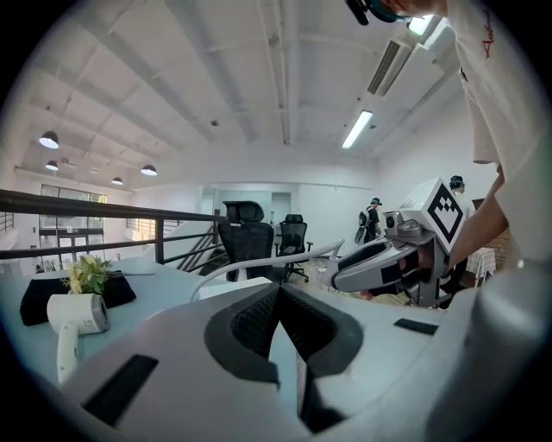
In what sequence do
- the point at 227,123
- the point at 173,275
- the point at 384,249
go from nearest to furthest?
1. the point at 384,249
2. the point at 173,275
3. the point at 227,123

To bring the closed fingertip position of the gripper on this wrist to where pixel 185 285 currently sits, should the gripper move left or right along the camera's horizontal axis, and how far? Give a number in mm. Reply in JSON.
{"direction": "left", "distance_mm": 319}

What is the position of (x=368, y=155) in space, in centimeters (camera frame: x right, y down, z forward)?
(292.5, -204.4, 347.2)

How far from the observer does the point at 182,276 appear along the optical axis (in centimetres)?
41.0

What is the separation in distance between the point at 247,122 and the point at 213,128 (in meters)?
1.210

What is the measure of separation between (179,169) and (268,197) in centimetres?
373.4

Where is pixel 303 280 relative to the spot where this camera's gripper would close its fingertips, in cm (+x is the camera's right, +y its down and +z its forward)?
(42.8, 103.4, 201.8)

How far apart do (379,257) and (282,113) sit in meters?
3.401

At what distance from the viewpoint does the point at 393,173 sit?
109.22 inches

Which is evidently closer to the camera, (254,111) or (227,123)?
(254,111)

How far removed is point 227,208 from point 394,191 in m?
4.037

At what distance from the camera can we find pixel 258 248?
962 mm

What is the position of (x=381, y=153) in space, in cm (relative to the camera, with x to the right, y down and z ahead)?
(315.9, -201.1, 310.9)

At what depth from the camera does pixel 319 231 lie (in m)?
3.681

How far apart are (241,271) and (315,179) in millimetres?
3405

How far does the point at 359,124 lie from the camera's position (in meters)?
1.905

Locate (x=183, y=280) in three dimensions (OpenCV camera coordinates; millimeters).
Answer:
(-345, 223, 387)

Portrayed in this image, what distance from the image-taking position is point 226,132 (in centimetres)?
358.2

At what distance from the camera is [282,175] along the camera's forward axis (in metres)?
3.781

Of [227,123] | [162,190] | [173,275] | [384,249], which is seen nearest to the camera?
[384,249]

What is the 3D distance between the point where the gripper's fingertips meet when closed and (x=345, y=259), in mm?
111

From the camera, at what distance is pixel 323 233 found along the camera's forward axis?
144.41 inches

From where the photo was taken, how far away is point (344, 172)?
3.588 metres

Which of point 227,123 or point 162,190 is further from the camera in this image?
point 162,190

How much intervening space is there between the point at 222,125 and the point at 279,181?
2.476 meters

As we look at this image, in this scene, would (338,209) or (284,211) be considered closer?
(338,209)

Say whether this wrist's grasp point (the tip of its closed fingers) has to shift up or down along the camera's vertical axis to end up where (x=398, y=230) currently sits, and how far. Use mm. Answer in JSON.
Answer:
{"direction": "up", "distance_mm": 38}
